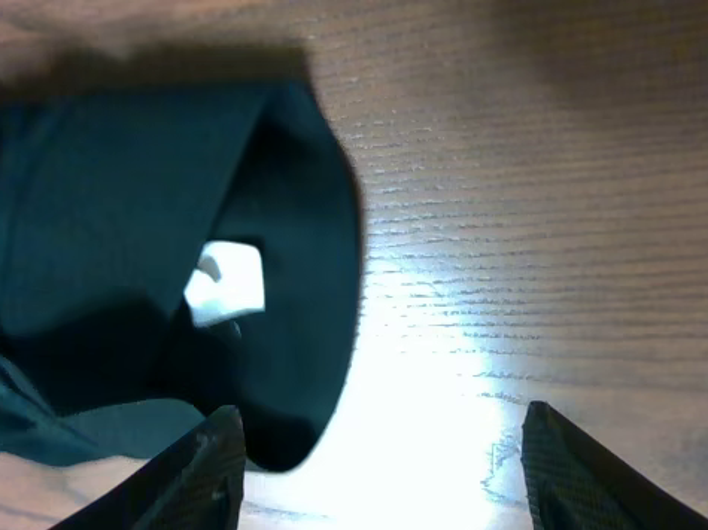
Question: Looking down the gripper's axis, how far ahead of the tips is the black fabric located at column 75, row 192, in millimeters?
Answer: 123 millimeters

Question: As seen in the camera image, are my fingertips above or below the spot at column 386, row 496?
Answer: above

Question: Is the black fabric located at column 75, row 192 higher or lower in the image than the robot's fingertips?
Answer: higher

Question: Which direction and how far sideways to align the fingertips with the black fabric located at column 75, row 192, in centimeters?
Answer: 12.9 centimeters to the left

